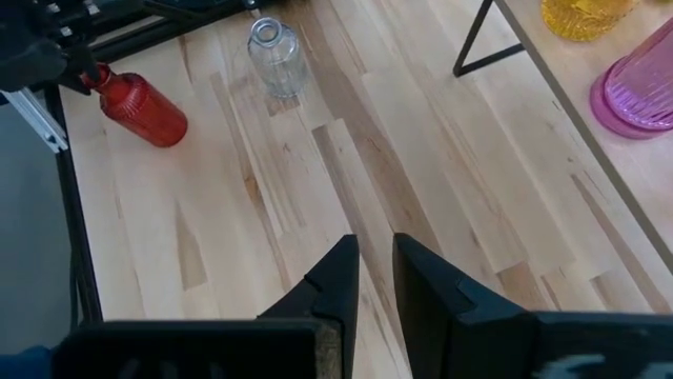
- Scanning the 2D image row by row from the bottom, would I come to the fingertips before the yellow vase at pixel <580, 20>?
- Yes.
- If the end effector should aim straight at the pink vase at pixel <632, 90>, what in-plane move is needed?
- Go 20.0 cm right and 3.7 cm up.
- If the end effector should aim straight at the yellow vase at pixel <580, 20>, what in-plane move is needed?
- Go 17.8 cm right and 8.7 cm up.
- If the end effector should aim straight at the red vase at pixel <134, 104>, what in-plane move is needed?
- Go 24.0 cm left and 1.2 cm up.
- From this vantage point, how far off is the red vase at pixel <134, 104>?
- The camera is 36.9 cm from the red vase at pixel <134, 104>.
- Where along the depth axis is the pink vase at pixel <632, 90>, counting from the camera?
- Maybe 24.5 cm.
